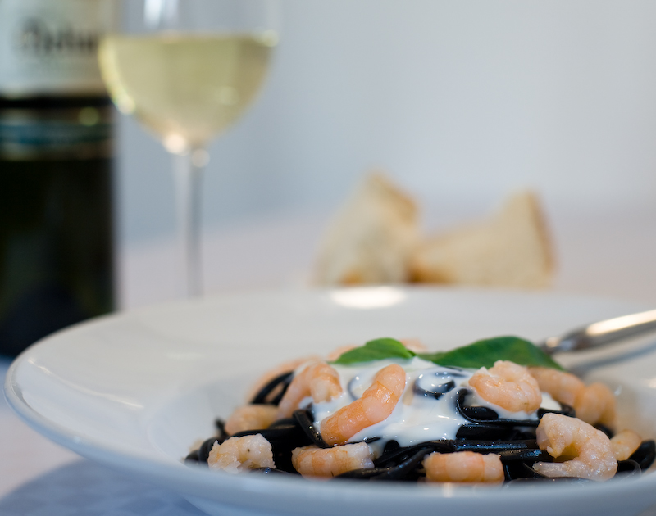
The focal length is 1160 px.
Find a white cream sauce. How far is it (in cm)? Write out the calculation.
Position in the image: (412, 401)
Edge pixels: (307, 399), (558, 409)
Apparent size = √((558 - 307)² + (409 - 399)²) = 251 px
Actual size ≈ 8.5 cm
Depth = focal length · actual size / apparent size = 1160 · 8.5 / 251 = 39.3 cm
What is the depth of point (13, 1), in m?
0.51
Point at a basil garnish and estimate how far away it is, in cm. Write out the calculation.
Position in the image: (457, 355)
Edge pixels: (343, 353), (562, 368)
Apparent size = √((562 - 343)² + (368 - 353)²) = 220 px
Actual size ≈ 7.7 cm
Depth = focal length · actual size / apparent size = 1160 · 7.7 / 220 = 40.6 cm
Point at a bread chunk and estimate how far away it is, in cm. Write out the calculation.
Position in the image: (491, 251)
Edge pixels: (411, 269), (547, 236)
Apparent size = √((547 - 411)² + (269 - 236)²) = 140 px
Actual size ≈ 8.8 cm
Depth = focal length · actual size / apparent size = 1160 · 8.8 / 140 = 72.9 cm
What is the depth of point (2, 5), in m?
0.51
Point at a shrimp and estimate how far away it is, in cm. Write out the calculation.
Position in the image: (578, 395)
Edge pixels: (530, 368), (615, 416)
Apparent size = √((615 - 530)² + (416 - 368)²) = 98 px
Actual size ≈ 3.6 cm
Depth = focal length · actual size / apparent size = 1160 · 3.6 / 98 = 42.6 cm
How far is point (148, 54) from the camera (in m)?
0.60
